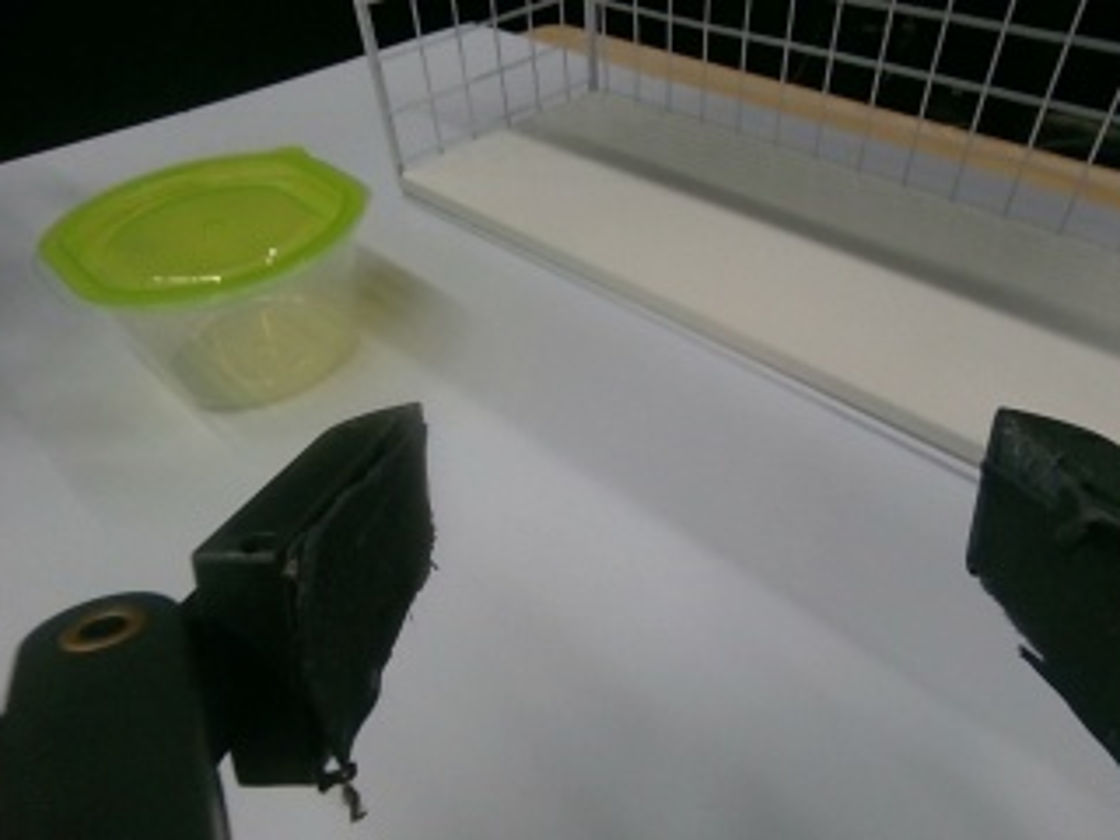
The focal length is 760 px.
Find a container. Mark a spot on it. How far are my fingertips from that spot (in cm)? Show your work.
Where the fingertips would meet: pixel (685, 463), depth ≈ 11.2 cm
Container: pixel (208, 253), depth ≈ 25.9 cm
Forward = object depth - fingertip depth = 25.9 - 11.2 = 14.7 cm
Right of the fingertips ≈ -15.2 cm
Down from the fingertips ≈ -6.3 cm
Total distance = √(forward² + right² + down²) = √(14.7² + (-15.2)² + (-6.3)²) = 22.1 cm
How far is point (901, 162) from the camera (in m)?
0.404
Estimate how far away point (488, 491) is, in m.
0.257
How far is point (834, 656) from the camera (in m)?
0.211
